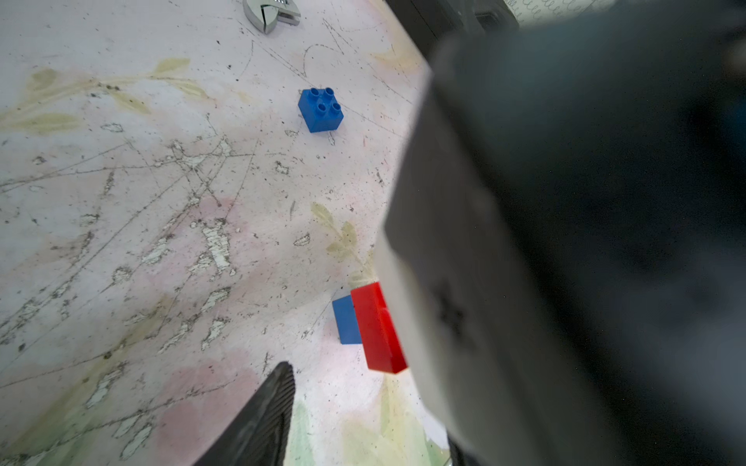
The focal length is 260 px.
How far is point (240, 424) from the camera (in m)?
0.066
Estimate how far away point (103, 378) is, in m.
0.138
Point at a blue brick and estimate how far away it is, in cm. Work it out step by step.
Pixel: (319, 107)
Endpoints: (303, 117), (336, 101)
Apparent size = √((336 - 303)² + (117 - 101)²) = 37 px
Actual size ≈ 3.4 cm
Depth = focal length × actual size / apparent size = 260 × 3.4 / 37 = 23.9 cm
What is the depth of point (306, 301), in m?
0.201
